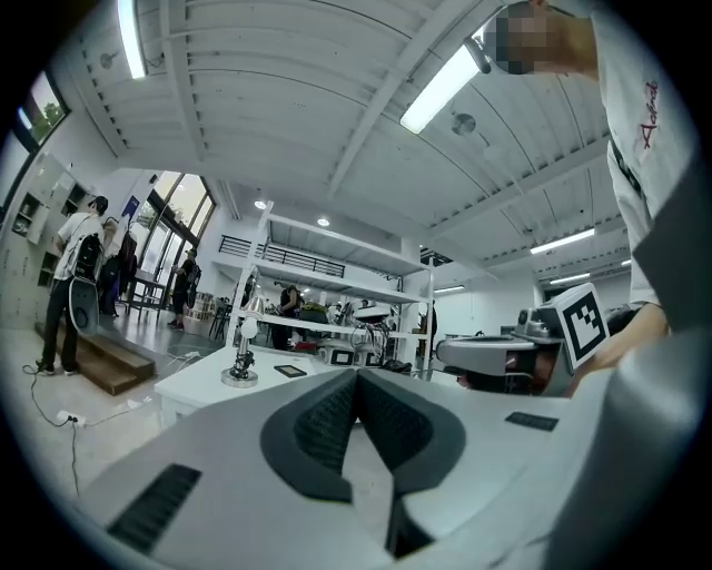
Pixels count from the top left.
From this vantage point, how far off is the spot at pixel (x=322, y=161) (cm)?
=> The camera is 179.2 cm from the spot at pixel (x=322, y=161).
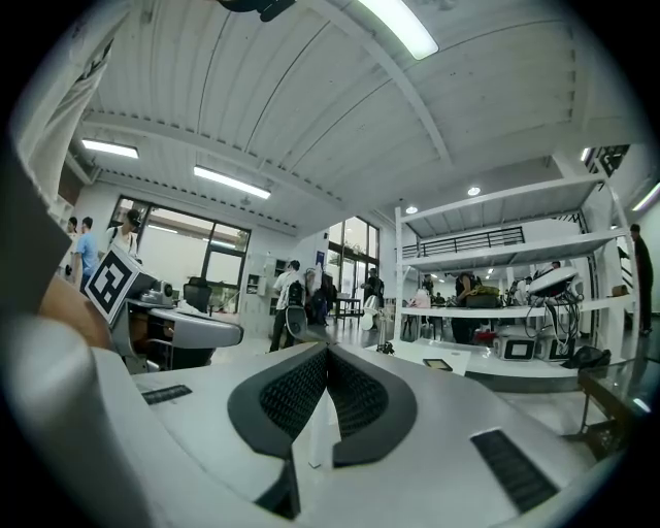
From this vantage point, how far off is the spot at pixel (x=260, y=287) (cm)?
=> The camera is 314.1 cm from the spot at pixel (x=260, y=287).
